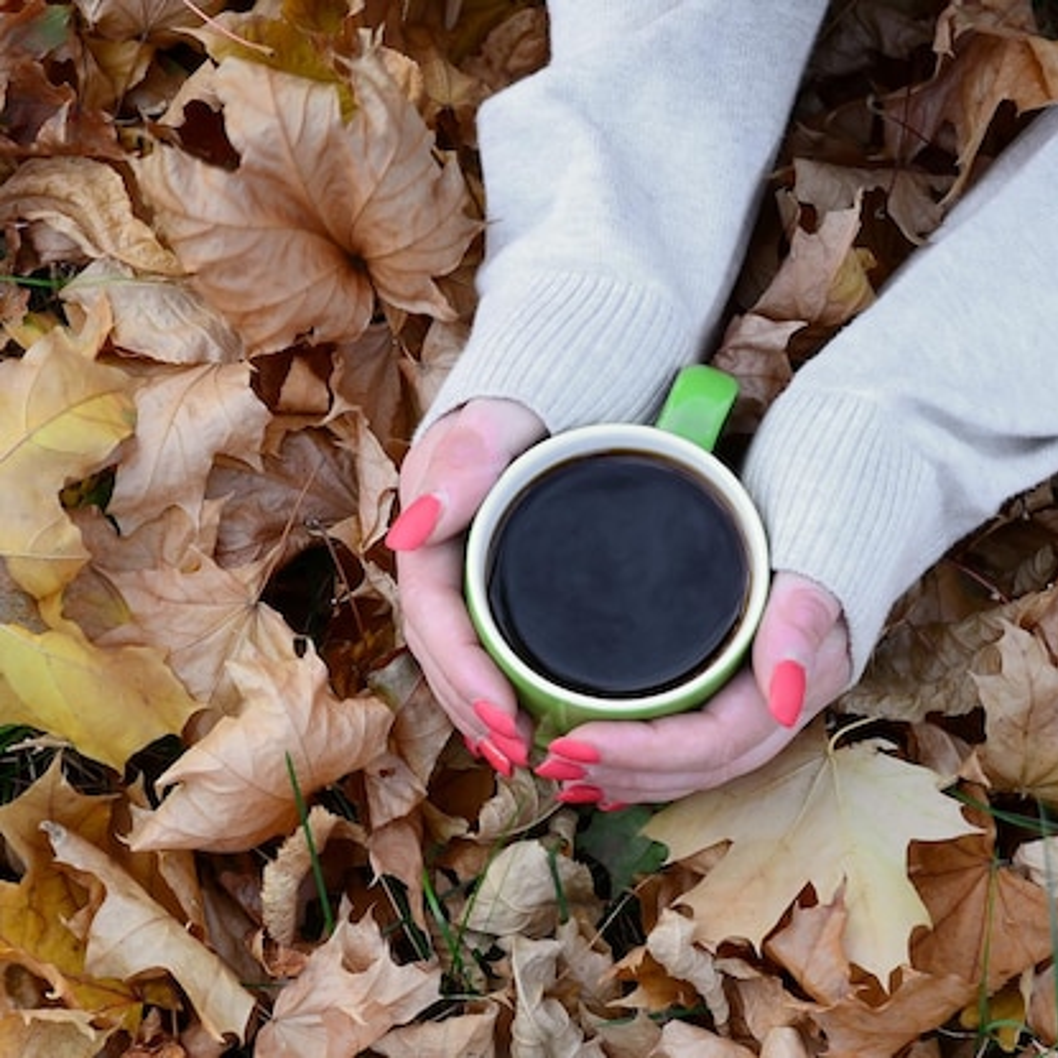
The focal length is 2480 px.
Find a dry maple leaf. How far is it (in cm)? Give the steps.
Position in the image: (312, 207)
Edges: (141, 184), (475, 225)
Span in pixels = sqrt((475 - 141)^2 + (225 - 184)^2) = 337 px
Real span: about 10.7 cm
Distance from the camera = focal length * real span / span in pixels = 2480 * 10.7 / 337 = 78.7 cm
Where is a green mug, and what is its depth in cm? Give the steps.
Position in the image: (620, 564)
Edges: (539, 743), (722, 373)
Span in pixels = sqrt((722 - 539)^2 + (743 - 373)^2) = 413 px
Real span: about 11.9 cm
Distance from the camera = focal length * real span / span in pixels = 2480 * 11.9 / 413 = 71.5 cm
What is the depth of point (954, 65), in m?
0.869
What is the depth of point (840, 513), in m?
0.733
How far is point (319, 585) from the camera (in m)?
0.829
